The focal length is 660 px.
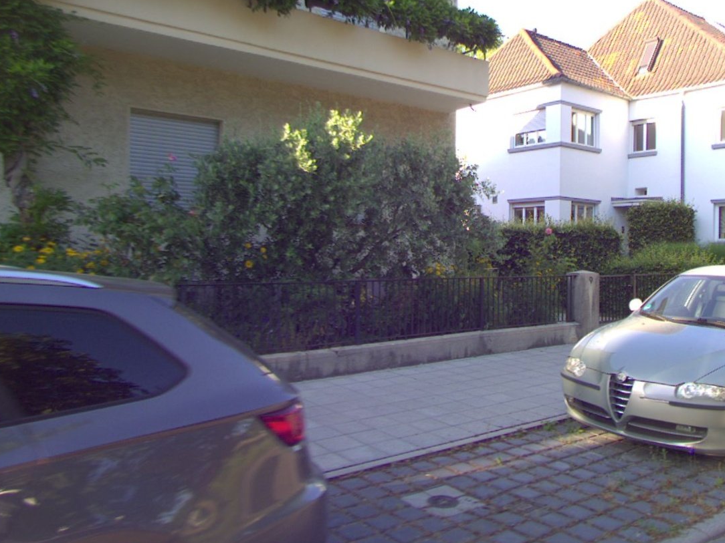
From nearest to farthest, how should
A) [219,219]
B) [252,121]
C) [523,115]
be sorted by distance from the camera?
[219,219] < [252,121] < [523,115]

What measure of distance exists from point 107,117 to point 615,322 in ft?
22.4

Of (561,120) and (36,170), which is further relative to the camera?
(561,120)

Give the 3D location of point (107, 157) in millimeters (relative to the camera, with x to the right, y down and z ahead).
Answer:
(-3293, -1440, 8945)

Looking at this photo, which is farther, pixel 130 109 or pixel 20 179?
pixel 130 109

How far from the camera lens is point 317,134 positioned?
781 centimetres

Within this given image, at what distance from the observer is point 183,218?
7180mm

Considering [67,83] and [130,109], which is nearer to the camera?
[67,83]

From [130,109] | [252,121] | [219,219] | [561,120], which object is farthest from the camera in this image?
[561,120]

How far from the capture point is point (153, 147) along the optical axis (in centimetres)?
939

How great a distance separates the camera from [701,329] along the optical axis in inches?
205

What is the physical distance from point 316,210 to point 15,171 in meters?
3.26

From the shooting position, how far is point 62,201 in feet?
25.6

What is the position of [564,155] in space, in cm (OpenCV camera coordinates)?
(671, -369, 2140)

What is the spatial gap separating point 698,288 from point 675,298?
0.33 m

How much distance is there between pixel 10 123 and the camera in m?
7.42

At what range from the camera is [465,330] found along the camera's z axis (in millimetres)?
8768

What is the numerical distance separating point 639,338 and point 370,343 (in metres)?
3.37

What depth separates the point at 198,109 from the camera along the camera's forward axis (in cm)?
958

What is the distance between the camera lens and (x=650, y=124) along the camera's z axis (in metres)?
26.0

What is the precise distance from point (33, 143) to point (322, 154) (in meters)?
3.49

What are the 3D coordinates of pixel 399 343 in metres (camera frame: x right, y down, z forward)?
(0.46, 0.84, 8.03)

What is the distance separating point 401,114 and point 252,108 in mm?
2814
